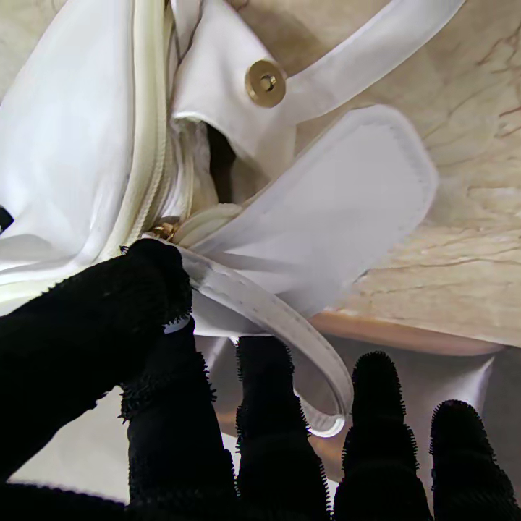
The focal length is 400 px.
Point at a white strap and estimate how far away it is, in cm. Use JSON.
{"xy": [384, 33], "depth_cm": 15.2}
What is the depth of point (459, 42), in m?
0.150
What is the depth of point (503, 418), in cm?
43.8
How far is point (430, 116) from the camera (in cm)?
18.7
